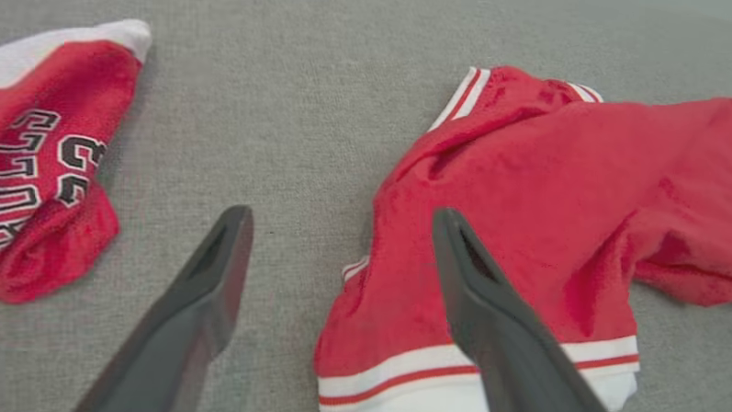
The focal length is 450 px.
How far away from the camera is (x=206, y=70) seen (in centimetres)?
24.4

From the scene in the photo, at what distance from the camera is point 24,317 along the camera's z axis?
16.3cm

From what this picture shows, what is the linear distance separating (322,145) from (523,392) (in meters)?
0.193

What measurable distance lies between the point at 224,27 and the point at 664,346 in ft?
1.027

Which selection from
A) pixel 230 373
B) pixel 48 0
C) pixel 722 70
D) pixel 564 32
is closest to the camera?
pixel 230 373

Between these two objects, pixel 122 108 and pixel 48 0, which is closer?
pixel 122 108

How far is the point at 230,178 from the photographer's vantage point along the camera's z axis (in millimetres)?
217

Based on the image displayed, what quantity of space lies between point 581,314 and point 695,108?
0.197 meters

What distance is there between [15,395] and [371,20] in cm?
28.9

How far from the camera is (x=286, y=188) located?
0.225 meters

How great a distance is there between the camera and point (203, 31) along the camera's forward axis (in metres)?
0.259

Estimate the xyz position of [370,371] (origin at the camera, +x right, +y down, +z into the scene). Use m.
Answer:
(0.002, 0.065, 0.179)

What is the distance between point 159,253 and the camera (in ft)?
0.625

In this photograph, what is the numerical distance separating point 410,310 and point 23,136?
16.8cm

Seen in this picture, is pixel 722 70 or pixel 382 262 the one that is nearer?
pixel 382 262

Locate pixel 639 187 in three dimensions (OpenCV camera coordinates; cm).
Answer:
(15.0, -1.1, 25.6)

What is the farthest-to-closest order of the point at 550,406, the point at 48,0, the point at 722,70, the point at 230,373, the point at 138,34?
the point at 722,70 → the point at 48,0 → the point at 138,34 → the point at 230,373 → the point at 550,406

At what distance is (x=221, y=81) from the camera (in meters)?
0.243

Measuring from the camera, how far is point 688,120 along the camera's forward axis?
0.306 meters

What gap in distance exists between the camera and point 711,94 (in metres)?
0.409

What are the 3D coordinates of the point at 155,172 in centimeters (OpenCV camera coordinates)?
(-10.1, -1.6, 20.6)

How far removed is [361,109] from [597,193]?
0.135 m

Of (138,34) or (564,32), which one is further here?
(564,32)
